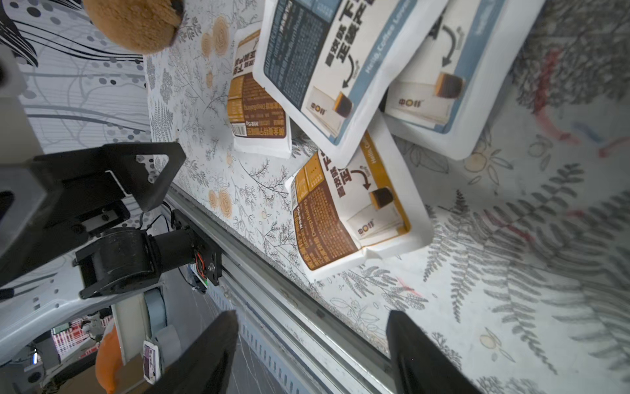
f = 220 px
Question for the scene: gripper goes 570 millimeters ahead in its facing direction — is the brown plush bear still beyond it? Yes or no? no
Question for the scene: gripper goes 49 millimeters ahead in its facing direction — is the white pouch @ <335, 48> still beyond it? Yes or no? yes
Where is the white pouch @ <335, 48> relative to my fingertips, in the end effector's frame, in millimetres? 13 right, 103 up and 94 forward
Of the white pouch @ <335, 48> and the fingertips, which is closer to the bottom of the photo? the fingertips
